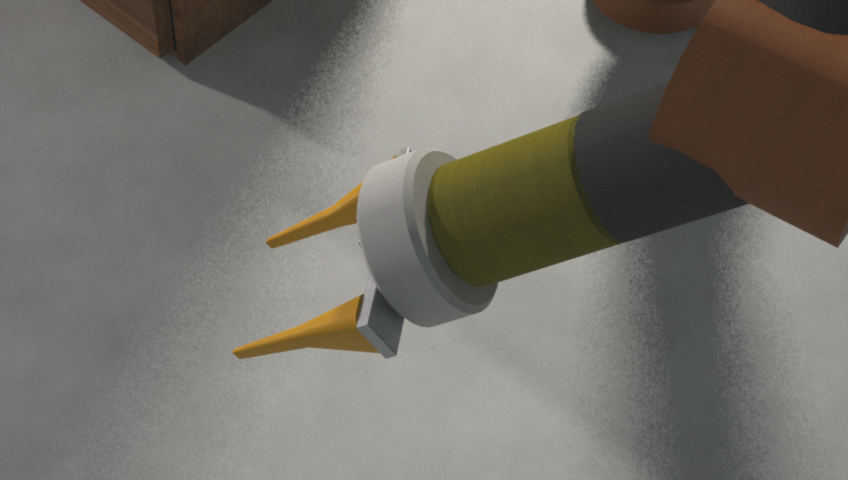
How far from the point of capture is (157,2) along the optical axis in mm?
891

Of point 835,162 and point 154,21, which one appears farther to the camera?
point 154,21

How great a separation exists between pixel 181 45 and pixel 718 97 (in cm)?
49.4

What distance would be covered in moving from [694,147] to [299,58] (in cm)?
47.2

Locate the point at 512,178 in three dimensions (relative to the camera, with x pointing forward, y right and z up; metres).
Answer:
(0.551, 0.032, 0.022)

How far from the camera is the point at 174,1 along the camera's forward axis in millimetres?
892

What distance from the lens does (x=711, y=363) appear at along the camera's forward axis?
2.712 feet

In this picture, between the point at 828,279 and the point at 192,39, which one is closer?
the point at 828,279

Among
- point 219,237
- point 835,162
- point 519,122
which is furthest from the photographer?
point 519,122

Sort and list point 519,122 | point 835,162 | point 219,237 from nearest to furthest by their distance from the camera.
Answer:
1. point 835,162
2. point 219,237
3. point 519,122

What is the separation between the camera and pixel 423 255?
1.844 feet

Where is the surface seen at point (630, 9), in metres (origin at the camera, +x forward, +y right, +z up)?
(0.954, 0.131, 0.146)

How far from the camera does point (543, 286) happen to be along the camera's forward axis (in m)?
0.851

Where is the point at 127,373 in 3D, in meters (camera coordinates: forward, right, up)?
(0.805, -0.158, -0.071)

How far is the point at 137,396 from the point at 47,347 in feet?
0.193

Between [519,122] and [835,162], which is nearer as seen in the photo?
[835,162]

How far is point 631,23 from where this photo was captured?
963 mm

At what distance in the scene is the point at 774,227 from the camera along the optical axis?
0.884 metres

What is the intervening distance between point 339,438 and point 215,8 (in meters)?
0.293

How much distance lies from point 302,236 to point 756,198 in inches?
8.53

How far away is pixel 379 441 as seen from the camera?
2.588 feet

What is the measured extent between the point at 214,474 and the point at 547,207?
0.305 metres

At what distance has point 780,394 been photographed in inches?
32.17
